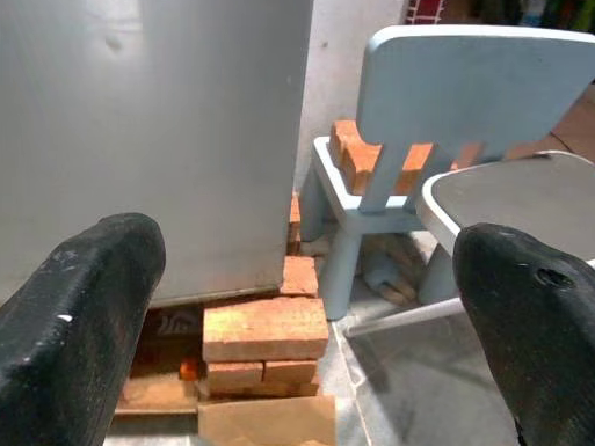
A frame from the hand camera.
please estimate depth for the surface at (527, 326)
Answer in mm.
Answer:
79 mm
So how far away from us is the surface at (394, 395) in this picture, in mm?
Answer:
907 mm
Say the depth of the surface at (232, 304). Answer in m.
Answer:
0.80 m
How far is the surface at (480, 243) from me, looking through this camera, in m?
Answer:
0.09 m
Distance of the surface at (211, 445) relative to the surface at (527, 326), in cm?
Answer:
84 cm
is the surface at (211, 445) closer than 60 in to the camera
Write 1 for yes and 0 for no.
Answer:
1
